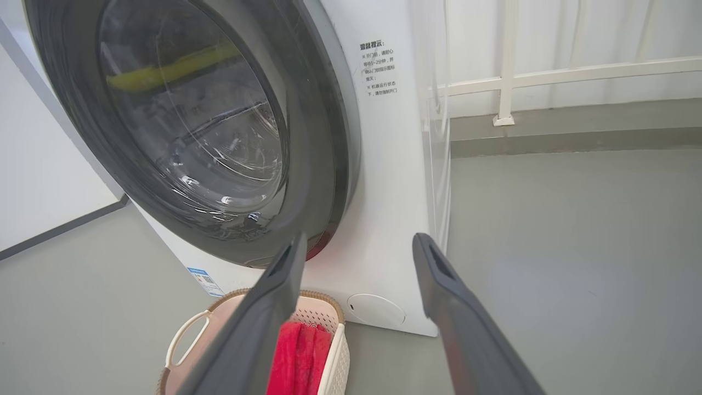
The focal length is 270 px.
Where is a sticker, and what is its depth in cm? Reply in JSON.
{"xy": [379, 74], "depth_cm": 24.4}
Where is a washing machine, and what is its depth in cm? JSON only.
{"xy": [254, 107], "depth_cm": 34.7}
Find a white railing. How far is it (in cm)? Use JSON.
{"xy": [576, 75], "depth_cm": 84.6}
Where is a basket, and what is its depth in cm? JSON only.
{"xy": [318, 310], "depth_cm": 46.7}
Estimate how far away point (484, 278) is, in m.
0.57
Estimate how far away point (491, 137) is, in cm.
92.9
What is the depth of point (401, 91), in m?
0.25
